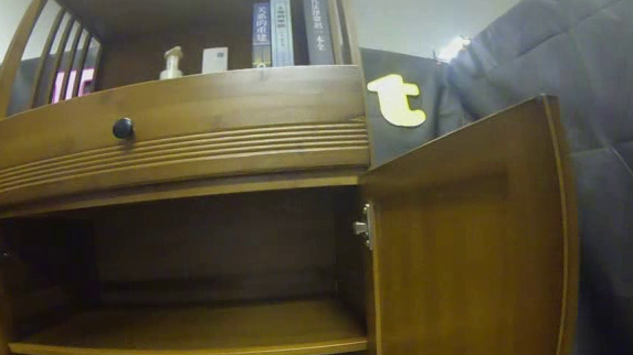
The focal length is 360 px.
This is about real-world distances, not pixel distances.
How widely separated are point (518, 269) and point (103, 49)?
34.04 inches

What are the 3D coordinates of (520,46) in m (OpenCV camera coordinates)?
(0.621, -0.500, 0.912)

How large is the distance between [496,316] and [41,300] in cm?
62.3

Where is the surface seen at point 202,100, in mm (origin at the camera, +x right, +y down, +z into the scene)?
(-123, -100, 369)

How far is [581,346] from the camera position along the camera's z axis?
625 mm

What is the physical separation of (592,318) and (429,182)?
31.93 inches

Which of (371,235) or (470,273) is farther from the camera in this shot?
(371,235)

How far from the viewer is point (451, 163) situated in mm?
204

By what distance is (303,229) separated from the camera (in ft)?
2.283

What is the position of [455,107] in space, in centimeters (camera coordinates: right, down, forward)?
(52.9, -32.7, 128.0)

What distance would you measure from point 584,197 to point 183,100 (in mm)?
886

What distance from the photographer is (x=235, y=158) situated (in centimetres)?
35.9

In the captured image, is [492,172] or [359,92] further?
[359,92]

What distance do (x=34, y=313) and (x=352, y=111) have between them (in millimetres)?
576

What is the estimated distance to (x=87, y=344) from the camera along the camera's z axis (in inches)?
13.59

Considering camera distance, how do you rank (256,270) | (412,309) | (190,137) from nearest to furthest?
(412,309)
(190,137)
(256,270)

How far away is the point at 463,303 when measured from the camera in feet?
0.604

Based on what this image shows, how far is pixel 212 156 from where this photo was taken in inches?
14.07

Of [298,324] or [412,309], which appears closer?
[412,309]

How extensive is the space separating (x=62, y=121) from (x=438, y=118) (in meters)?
1.224

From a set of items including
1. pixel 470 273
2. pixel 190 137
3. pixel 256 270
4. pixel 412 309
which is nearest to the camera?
pixel 470 273

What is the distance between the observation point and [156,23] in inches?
24.45

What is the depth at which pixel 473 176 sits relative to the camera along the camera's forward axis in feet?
0.593
